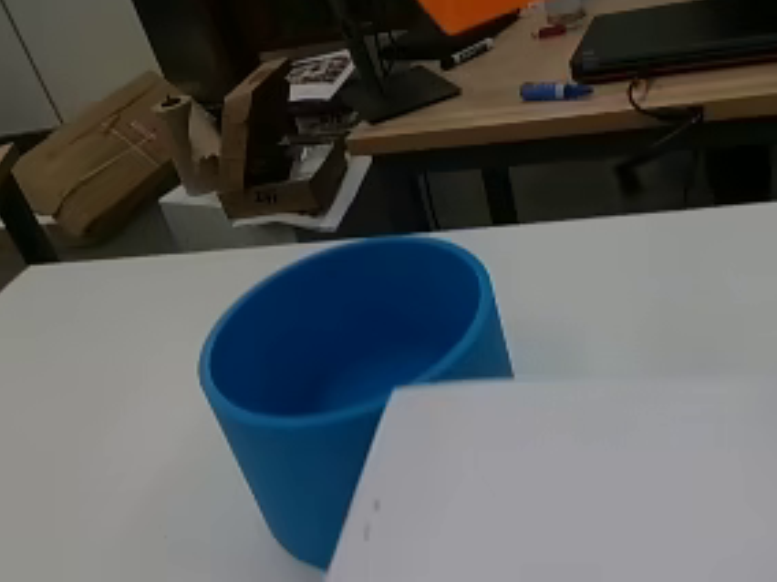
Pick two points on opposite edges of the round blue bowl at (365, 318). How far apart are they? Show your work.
Real size ~ 16.9 cm
Opposite edges: (245, 470), (460, 249)
Size in pixels = sqrt((460 - 245)**2 + (470 - 249)**2) = 308 px
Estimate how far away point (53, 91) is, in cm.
383.5
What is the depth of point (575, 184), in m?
2.557
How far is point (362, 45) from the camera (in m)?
1.351
